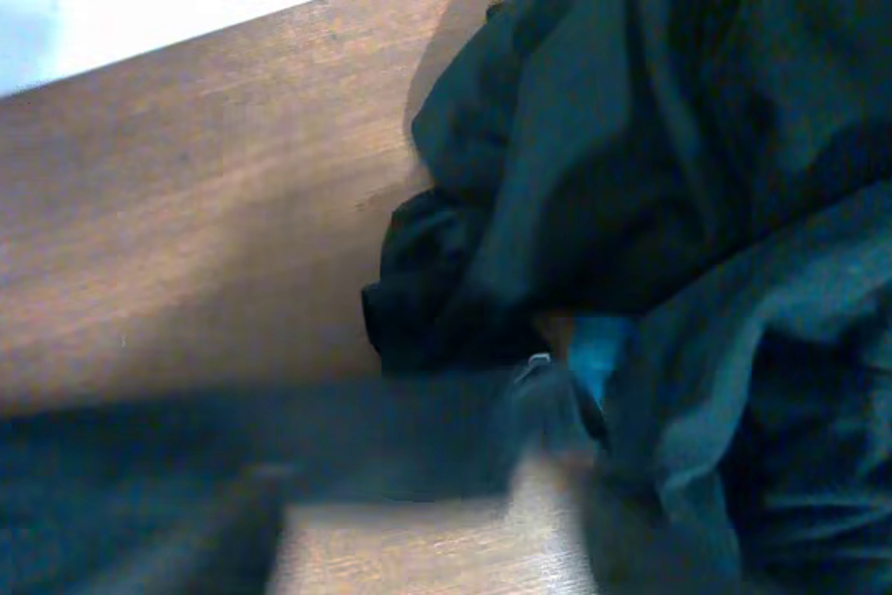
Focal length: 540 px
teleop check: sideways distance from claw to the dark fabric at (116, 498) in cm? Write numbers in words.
Eighteen centimetres left

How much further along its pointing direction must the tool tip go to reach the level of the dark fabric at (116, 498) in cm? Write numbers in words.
Fifteen centimetres

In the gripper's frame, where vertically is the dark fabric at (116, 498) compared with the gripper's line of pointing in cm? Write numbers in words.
Sixteen centimetres down

